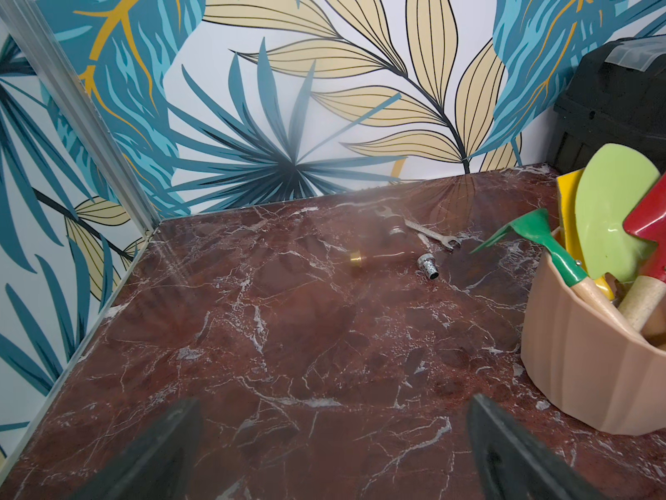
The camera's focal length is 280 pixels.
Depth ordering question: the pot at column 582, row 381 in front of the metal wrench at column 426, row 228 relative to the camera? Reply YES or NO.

YES.

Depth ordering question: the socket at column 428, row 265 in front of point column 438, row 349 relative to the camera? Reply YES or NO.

NO.

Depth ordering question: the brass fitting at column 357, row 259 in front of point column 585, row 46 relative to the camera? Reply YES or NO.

YES.

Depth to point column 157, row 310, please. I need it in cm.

About 38.4cm.

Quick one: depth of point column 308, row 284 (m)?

0.388m.

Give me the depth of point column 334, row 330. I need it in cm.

I'd say 33.1cm.

